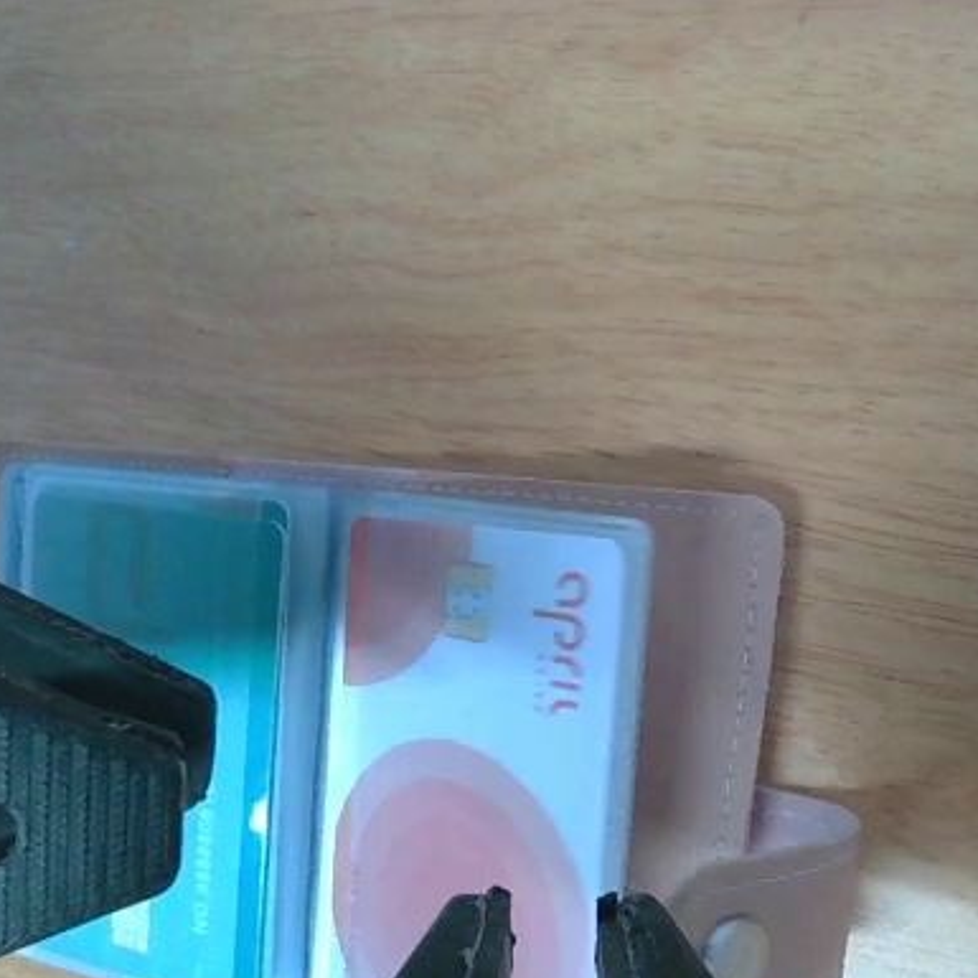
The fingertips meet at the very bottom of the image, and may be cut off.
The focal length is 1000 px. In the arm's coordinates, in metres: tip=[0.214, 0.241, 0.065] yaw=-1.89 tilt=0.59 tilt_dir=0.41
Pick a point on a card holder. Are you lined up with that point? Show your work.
Card holder: at (382, 621)
Spot straight below the gripper: (691, 835)
Offset right in the image ≈ -0.049 m
Offset up in the image ≈ 0.028 m
Image right, in the arm's axes = (cos(yaw), sin(yaw)) = (cos(-1.89), sin(-1.89)) = (-0.314, -0.949)
Image up, in the arm's axes = (-sin(yaw), cos(yaw)) = (0.949, -0.314)
Move = offset right × image right + offset up × image up = -0.049 × (-0.314, -0.949) + 0.028 × (0.949, -0.314) = (0.042, 0.038) m
Target = tip + move = (0.214, 0.241) + (0.042, 0.038) = (0.256, 0.279) m
Distance to move = √(0.042² + 0.038²) = 0.057 m
Lined up (within 0.02 m)? 0.057 ≥ 0.02, so no
